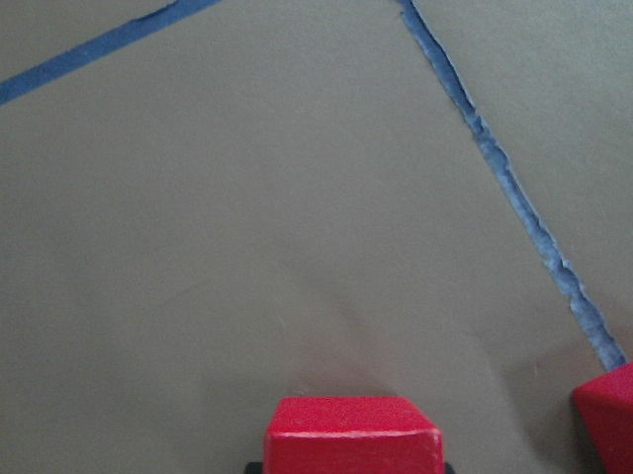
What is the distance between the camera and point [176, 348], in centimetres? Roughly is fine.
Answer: Approx. 18 centimetres
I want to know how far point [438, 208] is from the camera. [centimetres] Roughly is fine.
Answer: Approx. 19 centimetres
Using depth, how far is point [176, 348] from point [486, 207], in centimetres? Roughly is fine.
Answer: Approx. 14 centimetres
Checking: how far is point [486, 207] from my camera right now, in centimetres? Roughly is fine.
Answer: Approx. 19 centimetres
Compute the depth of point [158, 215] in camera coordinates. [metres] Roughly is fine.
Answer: Approx. 0.19 metres
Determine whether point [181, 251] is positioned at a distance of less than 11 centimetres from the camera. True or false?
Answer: False
